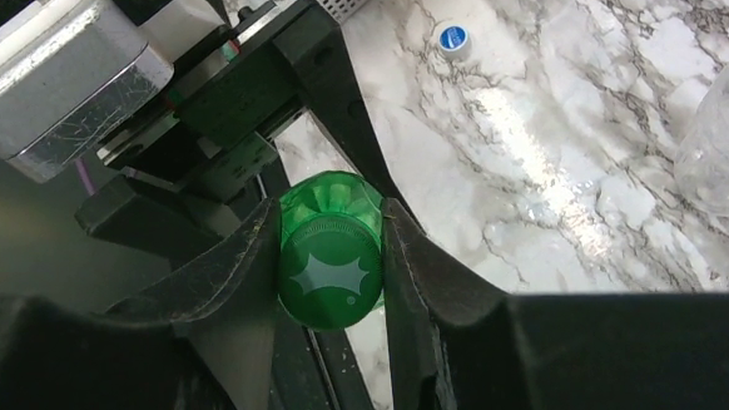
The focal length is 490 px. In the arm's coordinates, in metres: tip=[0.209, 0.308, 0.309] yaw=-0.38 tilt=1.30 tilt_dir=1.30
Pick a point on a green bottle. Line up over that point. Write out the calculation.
Green bottle: pixel (331, 251)
Where the gripper would land: (332, 209)
Offset right in the picture ≈ 0.008 m
Offset up in the picture ≈ -0.016 m
Picture right, in the arm's axes = (cos(yaw), sin(yaw)) = (cos(-0.38), sin(-0.38)) = (0.929, -0.371)
Picture up, in the arm's axes = (-sin(yaw), cos(yaw)) = (0.371, 0.929)
Move = offset right * picture right + offset up * picture up = 0.008 * (0.929, -0.371) + (-0.016) * (0.371, 0.929) = (0.001, -0.018) m
Target = tip + move = (0.209, 0.308) + (0.001, -0.018) = (0.210, 0.290) m
Length of the move = sqrt(0.001^2 + (-0.018)^2) = 0.018 m
Lined up already (within 0.02 m)? 0.018 < 0.02, so yes
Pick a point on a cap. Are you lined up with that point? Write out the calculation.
Cap: pixel (454, 38)
Where the gripper would land: (332, 209)
Offset right in the picture ≈ 0.001 m
Offset up in the picture ≈ 0.238 m
Picture right, in the arm's axes = (cos(yaw), sin(yaw)) = (cos(-0.38), sin(-0.38)) = (0.929, -0.371)
Picture up, in the arm's axes = (-sin(yaw), cos(yaw)) = (0.371, 0.929)
Move = offset right * picture right + offset up * picture up = 0.001 * (0.929, -0.371) + 0.238 * (0.371, 0.929) = (0.089, 0.221) m
Target = tip + move = (0.209, 0.308) + (0.089, 0.221) = (0.298, 0.529) m
Length of the move = sqrt(0.089^2 + 0.221^2) = 0.238 m
Lined up (within 0.02 m)? 0.238 >= 0.02, so no
